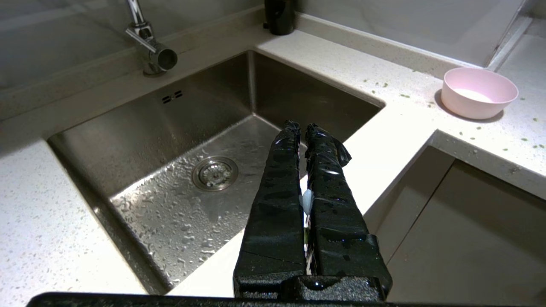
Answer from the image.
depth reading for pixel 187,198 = 59 cm
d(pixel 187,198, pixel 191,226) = 7 cm
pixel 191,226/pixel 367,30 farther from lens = pixel 367,30
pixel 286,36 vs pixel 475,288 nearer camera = pixel 475,288
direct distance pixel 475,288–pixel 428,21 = 58 cm
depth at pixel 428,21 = 56 cm
